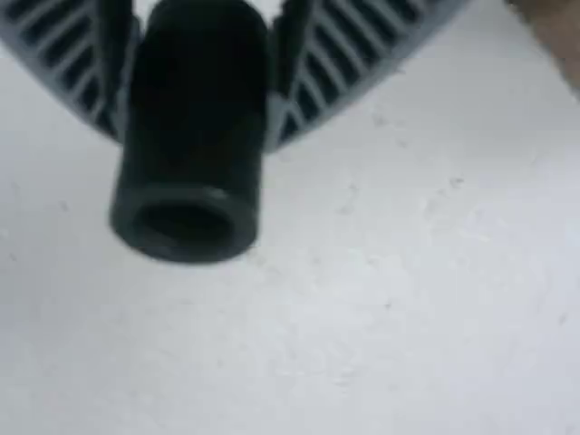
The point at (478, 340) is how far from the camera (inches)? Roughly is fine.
Somewhere near 9 in.
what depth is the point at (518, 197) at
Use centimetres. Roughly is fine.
Around 26 cm.
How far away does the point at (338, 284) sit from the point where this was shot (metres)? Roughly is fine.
Its depth is about 0.26 m.
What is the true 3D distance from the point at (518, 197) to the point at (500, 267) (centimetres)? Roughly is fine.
Best guess: 5 cm.
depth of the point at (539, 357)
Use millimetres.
Around 221 mm.
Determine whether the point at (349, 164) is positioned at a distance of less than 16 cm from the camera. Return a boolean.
false
